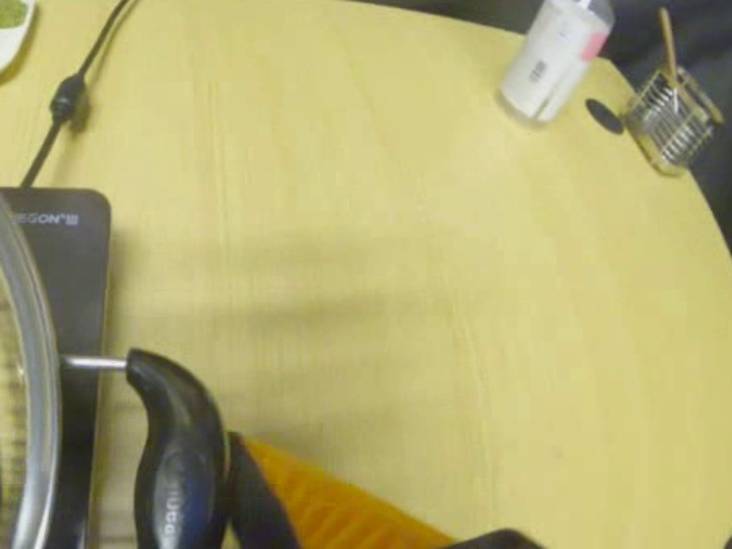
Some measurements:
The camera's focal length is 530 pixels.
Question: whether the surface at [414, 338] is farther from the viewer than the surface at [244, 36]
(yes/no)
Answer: No

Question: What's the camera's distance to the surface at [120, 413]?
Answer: Somewhere near 21.3cm.

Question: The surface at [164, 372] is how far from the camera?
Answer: Looks like 12.9cm.

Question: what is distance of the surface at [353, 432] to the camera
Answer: About 26.8cm.

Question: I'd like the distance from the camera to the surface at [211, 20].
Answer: Roughly 40.6cm.

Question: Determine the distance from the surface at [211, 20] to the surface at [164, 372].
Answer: Close to 40.6cm.

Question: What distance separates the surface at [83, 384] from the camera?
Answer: It's 16.8cm away.

